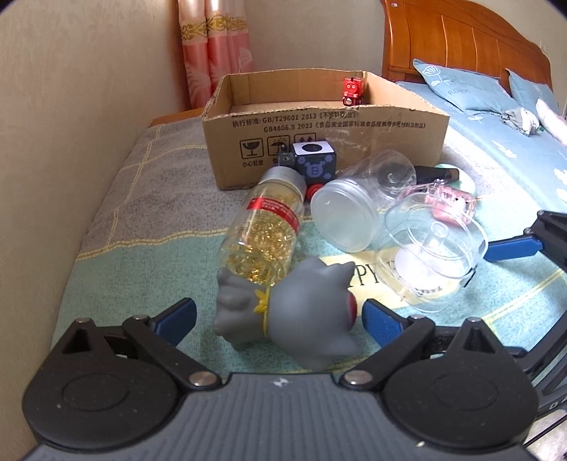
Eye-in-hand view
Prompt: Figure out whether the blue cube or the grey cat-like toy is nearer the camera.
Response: The grey cat-like toy.

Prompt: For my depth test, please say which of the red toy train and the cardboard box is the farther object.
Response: The red toy train.

